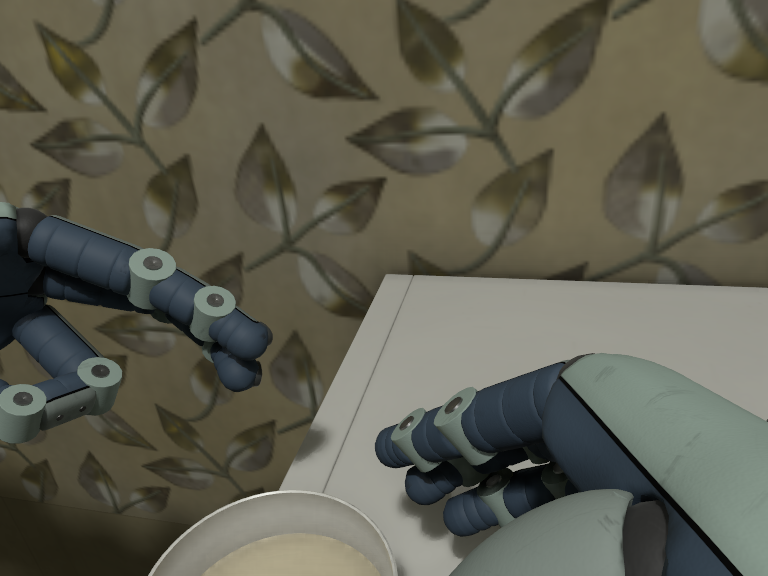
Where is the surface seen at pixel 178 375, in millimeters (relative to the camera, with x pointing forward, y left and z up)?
(489, 159, -68)

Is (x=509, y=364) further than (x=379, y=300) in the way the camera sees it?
No

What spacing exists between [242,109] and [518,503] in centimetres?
28.4

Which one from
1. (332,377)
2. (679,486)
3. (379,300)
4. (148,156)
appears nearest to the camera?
(679,486)

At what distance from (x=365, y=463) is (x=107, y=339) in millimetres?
314

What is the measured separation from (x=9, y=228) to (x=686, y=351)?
0.923 feet

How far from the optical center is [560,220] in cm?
35.5

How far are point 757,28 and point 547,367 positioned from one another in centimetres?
24.9

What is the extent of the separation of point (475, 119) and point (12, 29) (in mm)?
282

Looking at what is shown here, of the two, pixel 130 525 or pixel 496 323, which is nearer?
pixel 496 323

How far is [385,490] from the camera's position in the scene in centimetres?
24.1

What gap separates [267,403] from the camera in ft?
1.578

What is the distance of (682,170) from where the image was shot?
0.326m

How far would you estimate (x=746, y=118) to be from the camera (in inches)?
12.09

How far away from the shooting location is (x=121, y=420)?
0.532 m

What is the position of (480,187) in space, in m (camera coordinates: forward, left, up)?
(0.356, -0.055, 0.057)

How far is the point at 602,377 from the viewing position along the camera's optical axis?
0.104m

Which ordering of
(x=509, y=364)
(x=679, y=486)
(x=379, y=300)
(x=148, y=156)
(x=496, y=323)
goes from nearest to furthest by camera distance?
(x=679, y=486) < (x=509, y=364) < (x=496, y=323) < (x=379, y=300) < (x=148, y=156)

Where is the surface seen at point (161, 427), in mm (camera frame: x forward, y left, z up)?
(524, 185, -116)

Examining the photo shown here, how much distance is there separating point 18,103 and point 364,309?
0.843 feet

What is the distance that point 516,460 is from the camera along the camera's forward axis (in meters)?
0.166

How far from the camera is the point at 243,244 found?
414 millimetres

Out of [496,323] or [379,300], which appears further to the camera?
[379,300]
